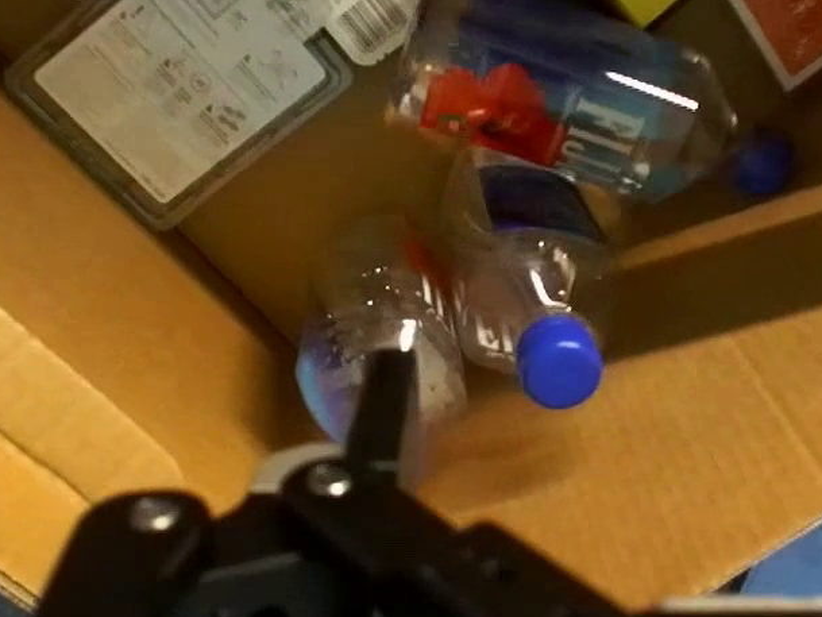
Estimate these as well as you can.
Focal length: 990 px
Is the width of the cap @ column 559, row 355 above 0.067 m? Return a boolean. false
